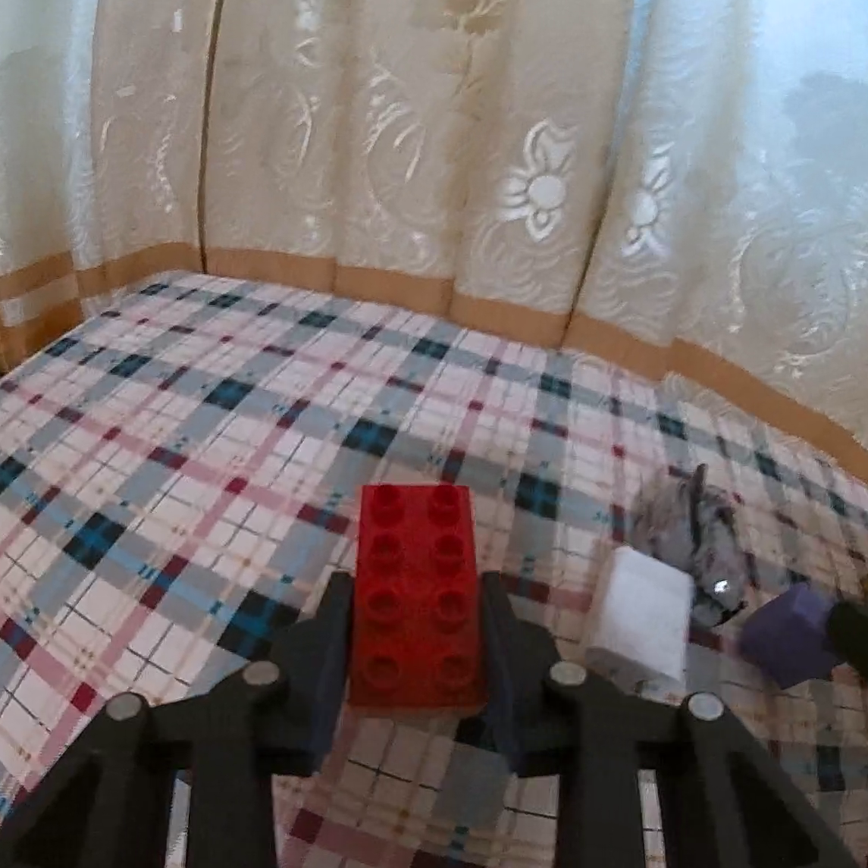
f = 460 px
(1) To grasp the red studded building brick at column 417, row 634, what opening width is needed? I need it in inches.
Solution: 1.1in.
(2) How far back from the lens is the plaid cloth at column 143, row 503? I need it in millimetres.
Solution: 174mm.
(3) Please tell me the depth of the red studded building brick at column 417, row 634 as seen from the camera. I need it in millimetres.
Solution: 101mm.
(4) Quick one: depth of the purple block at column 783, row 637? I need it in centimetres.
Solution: 13.4cm.
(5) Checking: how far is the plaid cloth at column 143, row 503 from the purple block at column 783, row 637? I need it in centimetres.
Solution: 27.3cm.
